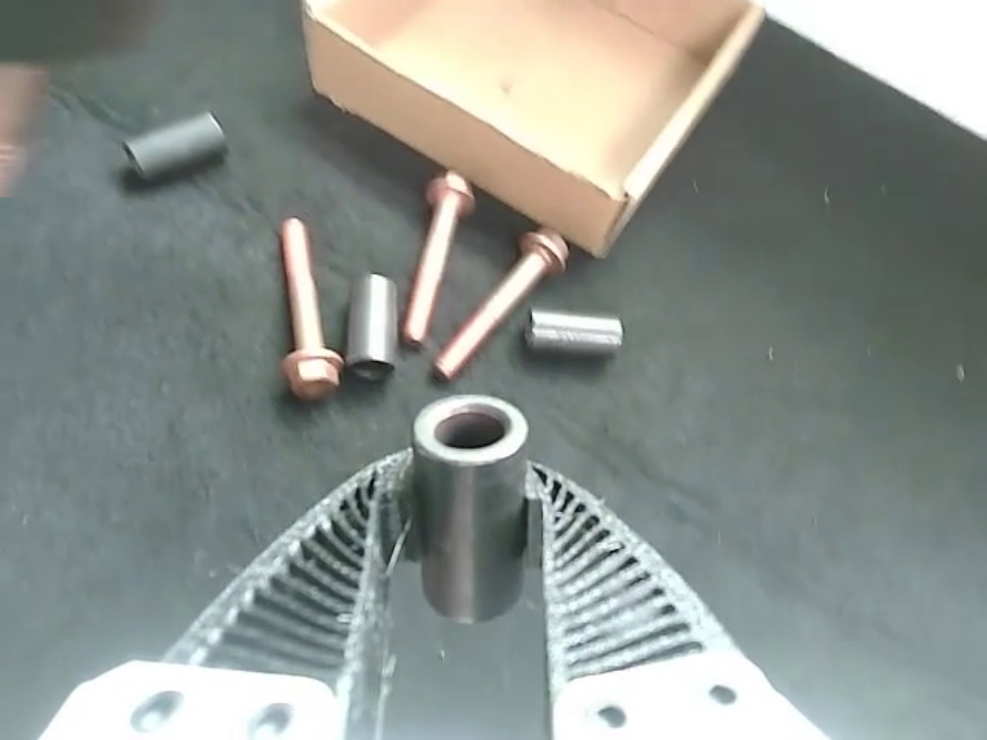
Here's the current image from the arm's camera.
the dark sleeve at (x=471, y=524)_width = 2.0 centimetres
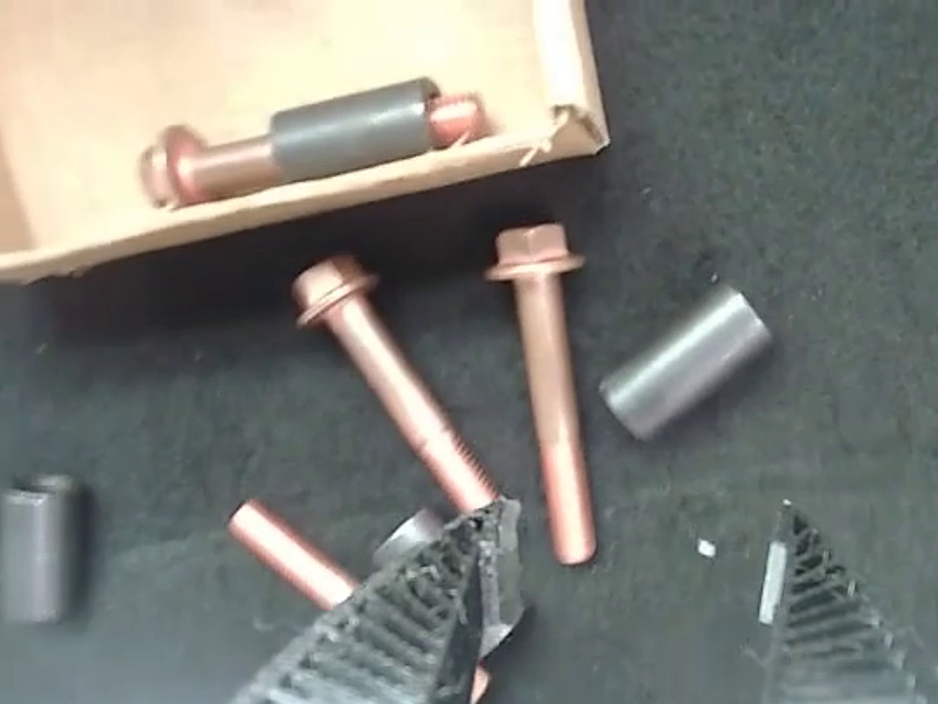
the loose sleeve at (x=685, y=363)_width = 1.6 centimetres
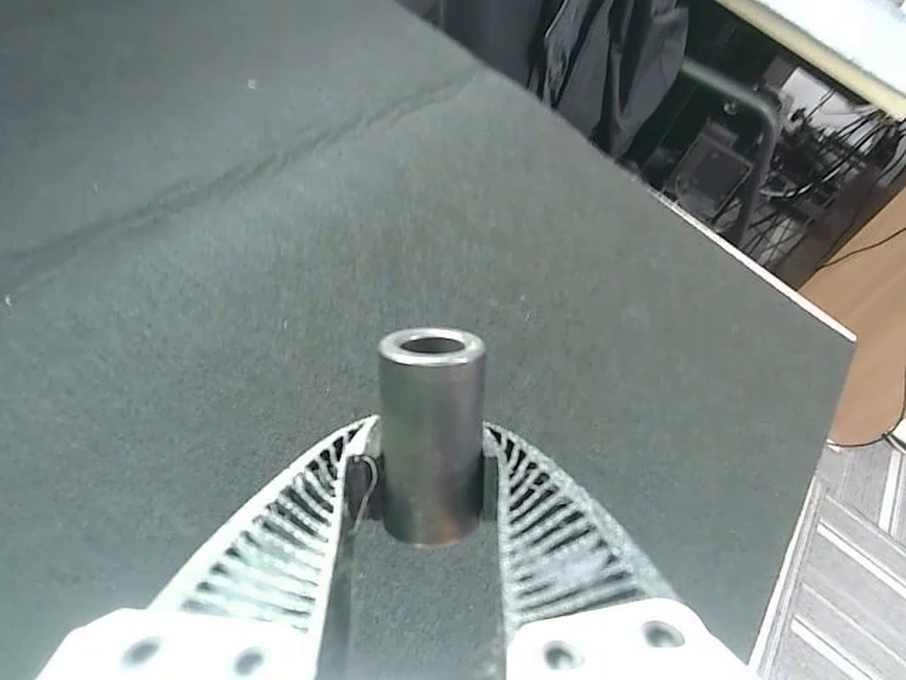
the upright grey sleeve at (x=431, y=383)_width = 1.9 centimetres
